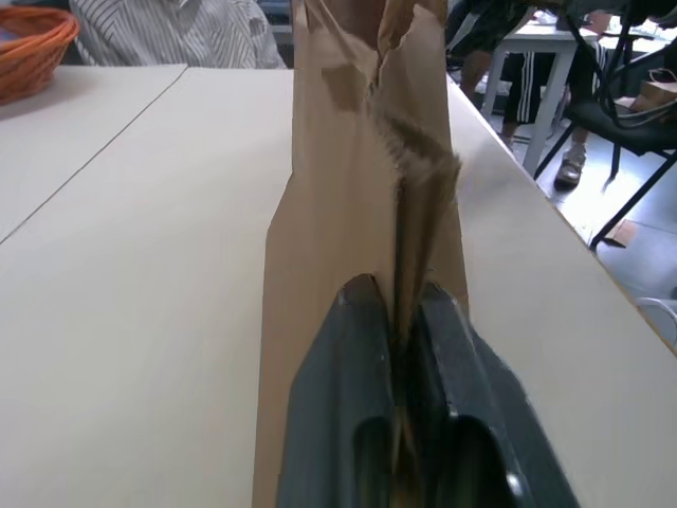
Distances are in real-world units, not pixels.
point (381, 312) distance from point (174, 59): 0.994 m
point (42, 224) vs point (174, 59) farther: Point (174, 59)
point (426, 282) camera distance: 0.073 m
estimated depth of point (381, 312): 0.069 m
